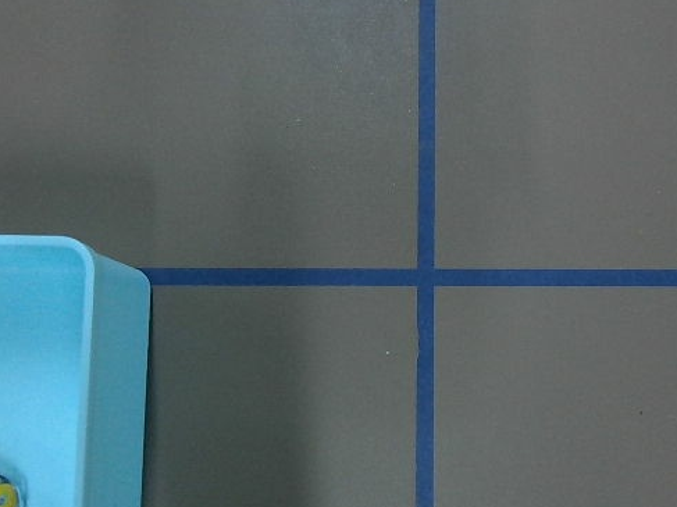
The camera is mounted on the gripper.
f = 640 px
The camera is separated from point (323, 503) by 0.381 meters.
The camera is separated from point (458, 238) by 0.389 meters.
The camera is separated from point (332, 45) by 0.403 meters.
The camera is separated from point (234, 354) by 0.390 meters.
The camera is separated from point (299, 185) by 0.396 meters.
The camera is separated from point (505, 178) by 0.391 meters.
